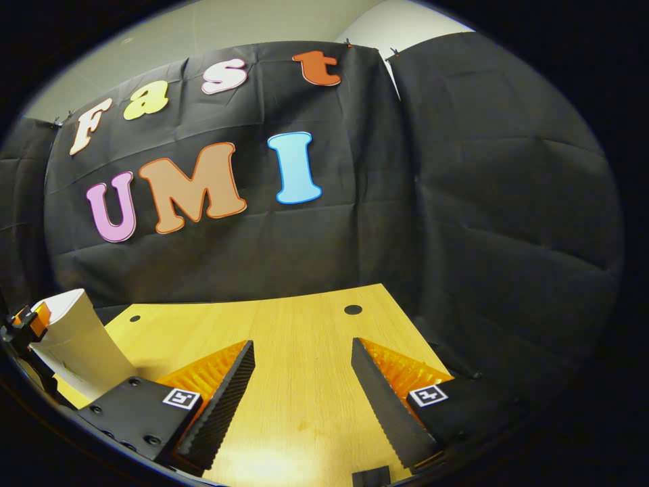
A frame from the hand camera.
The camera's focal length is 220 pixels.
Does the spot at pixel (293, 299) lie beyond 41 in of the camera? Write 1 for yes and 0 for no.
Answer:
0
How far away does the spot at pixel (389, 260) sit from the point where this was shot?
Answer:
I'd estimate 0.911 m.
